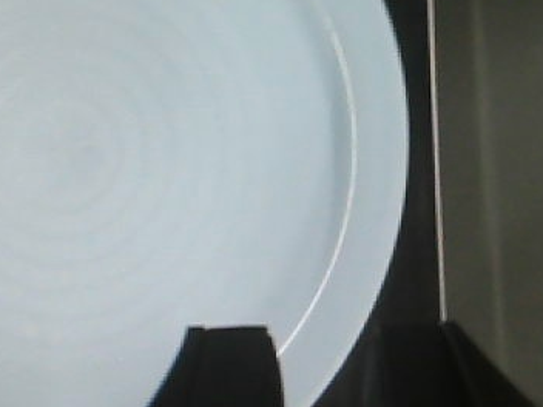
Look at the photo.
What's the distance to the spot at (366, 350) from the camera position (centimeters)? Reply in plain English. The spot at (366, 350) has a depth from the camera of 21 cm.
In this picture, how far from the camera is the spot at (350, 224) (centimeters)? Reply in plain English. Looking through the camera, the spot at (350, 224) is about 20 cm away.
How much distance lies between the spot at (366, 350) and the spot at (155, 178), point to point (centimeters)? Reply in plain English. Measured in 3D, the distance from the spot at (366, 350) to the spot at (155, 178) is 7 cm.
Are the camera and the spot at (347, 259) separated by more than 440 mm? Nope.
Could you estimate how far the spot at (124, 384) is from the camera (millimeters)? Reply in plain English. The camera sees the spot at (124, 384) at a depth of 208 mm.
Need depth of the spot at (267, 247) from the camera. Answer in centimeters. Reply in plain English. The z-distance from the camera to the spot at (267, 247) is 20 cm.
